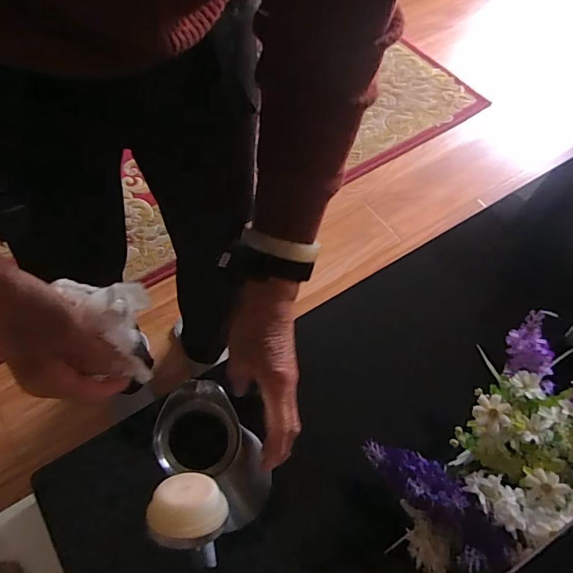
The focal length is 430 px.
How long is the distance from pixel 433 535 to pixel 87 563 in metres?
0.429

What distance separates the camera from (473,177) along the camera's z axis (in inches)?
63.22

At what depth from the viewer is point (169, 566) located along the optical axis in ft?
1.733

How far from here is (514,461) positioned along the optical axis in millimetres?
494

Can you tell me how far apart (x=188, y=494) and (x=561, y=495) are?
0.372 metres

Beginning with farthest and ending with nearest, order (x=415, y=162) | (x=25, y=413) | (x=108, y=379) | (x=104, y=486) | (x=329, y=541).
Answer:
1. (x=415, y=162)
2. (x=25, y=413)
3. (x=329, y=541)
4. (x=104, y=486)
5. (x=108, y=379)

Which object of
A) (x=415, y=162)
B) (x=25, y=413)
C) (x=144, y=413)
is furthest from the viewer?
(x=415, y=162)

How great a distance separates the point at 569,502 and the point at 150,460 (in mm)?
498

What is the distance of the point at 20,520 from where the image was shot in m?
0.552

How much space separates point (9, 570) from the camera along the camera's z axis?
20.25 inches

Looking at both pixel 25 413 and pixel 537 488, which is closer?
pixel 537 488

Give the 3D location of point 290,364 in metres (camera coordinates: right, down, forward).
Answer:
(0.002, 0.075, 0.399)

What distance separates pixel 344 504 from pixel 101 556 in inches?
17.58

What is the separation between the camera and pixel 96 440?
0.574m

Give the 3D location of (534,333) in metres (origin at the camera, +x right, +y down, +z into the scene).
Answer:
(0.279, 0.058, 0.528)

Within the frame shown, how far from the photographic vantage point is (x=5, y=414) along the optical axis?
99.0cm

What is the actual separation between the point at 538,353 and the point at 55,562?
67.0 cm

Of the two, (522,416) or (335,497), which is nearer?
(522,416)

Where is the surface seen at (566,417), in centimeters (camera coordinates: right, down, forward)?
(29.7, 14.5, 49.0)

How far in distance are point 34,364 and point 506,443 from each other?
48.3cm

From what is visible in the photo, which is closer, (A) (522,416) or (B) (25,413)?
(A) (522,416)

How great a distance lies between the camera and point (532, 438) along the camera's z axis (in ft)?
1.562

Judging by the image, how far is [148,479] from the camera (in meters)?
0.574
